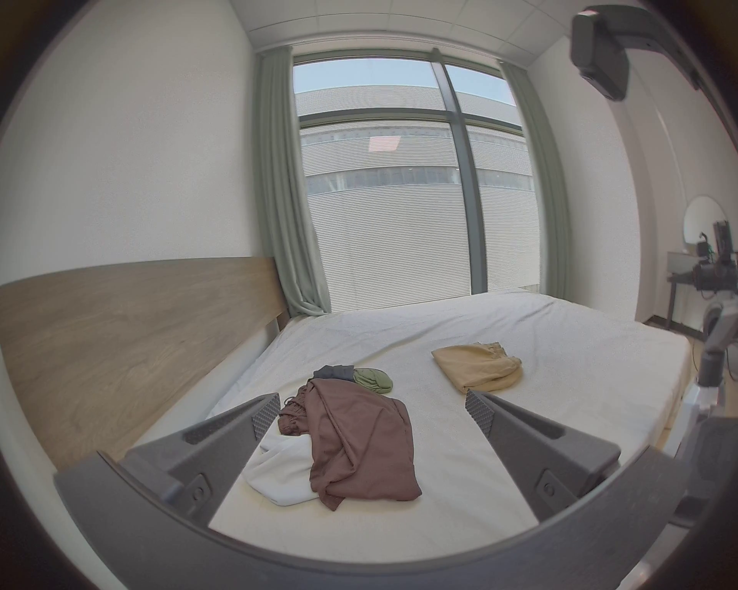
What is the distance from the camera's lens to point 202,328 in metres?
0.555

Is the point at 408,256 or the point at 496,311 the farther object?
the point at 408,256

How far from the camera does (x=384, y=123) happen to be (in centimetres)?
140.3

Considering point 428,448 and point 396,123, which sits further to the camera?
point 396,123

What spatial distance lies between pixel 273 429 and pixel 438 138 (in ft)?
7.335

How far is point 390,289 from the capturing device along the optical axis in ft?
5.370

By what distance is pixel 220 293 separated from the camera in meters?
0.696

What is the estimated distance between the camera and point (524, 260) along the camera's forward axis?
1.589 metres

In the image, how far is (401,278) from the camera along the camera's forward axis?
64.38 inches

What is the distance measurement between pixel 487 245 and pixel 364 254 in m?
1.076

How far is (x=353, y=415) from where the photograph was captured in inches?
16.59

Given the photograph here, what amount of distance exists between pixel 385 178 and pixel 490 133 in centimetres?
119.8

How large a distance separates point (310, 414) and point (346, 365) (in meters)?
0.268

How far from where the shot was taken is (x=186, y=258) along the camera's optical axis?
565 mm

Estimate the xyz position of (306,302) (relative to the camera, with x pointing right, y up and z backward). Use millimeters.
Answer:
(-448, -51, -1383)

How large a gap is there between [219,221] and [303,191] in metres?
0.661

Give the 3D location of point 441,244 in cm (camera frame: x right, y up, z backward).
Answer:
(62.3, 43.8, -162.8)

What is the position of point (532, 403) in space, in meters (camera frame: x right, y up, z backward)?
(0.431, -0.284, -0.391)

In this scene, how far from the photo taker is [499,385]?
48.0 cm

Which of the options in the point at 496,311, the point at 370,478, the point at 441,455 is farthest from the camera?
the point at 496,311

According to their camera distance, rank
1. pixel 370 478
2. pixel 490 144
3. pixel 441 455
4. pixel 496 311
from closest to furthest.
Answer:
1. pixel 370 478
2. pixel 441 455
3. pixel 496 311
4. pixel 490 144

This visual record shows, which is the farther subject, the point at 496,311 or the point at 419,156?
the point at 419,156

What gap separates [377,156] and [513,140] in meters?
1.448
